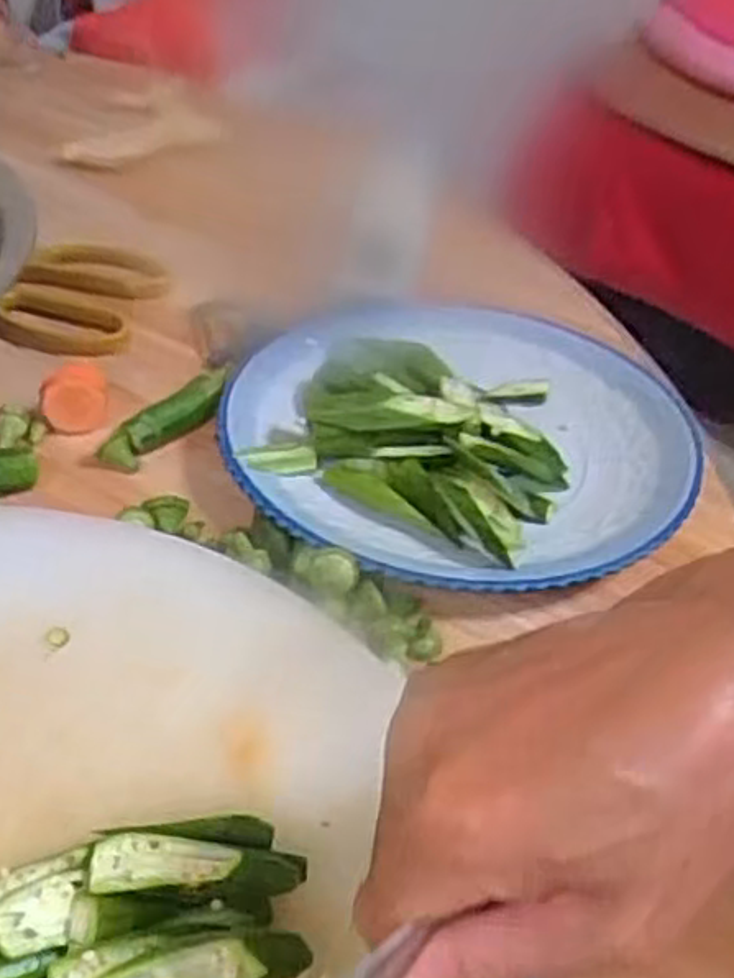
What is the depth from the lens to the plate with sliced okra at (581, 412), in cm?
54.9
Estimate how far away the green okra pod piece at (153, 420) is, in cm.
56.2
